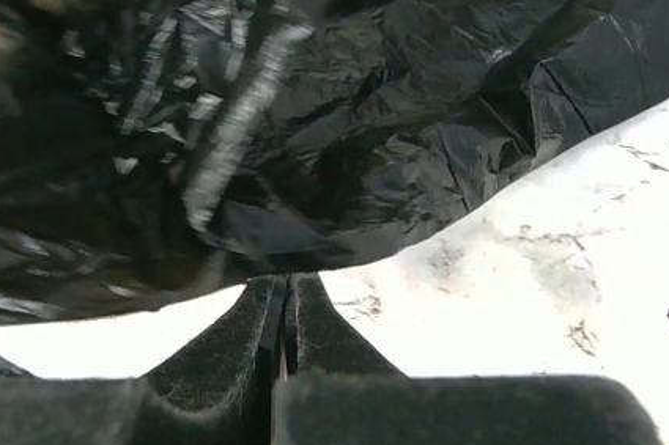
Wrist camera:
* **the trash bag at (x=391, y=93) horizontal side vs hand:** Right.
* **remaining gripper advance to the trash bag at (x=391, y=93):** 0.107 metres.
